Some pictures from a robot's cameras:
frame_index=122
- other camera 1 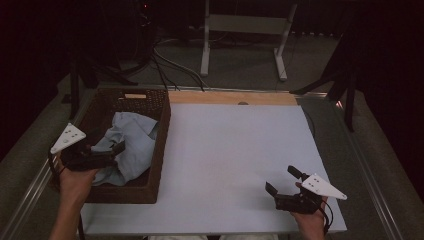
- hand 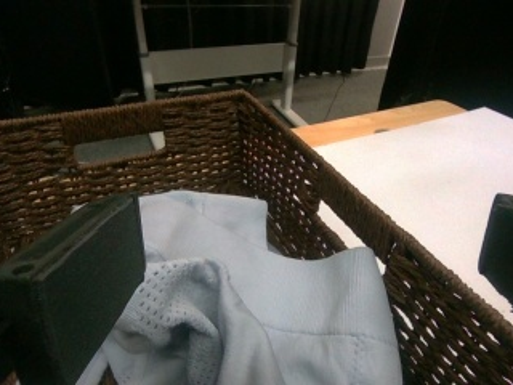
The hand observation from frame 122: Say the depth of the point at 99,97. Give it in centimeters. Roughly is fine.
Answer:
157 cm.
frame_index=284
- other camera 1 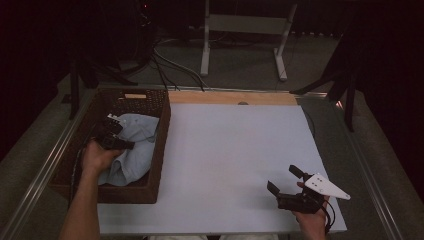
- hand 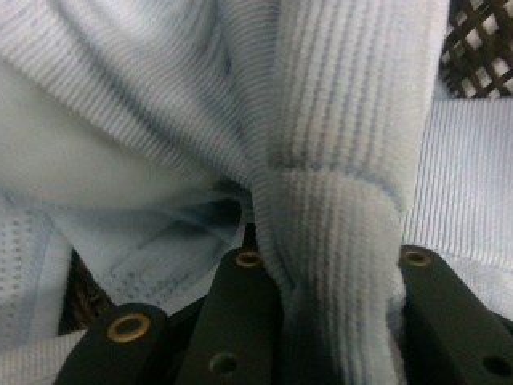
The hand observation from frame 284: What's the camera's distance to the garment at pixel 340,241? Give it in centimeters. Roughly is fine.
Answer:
Around 6 cm.
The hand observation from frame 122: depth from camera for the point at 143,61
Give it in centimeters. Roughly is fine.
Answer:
It's 157 cm away.
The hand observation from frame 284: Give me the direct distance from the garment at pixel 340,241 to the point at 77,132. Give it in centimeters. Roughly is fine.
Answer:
About 10 cm apart.
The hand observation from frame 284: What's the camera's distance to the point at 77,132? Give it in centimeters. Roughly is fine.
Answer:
Approximately 12 cm.
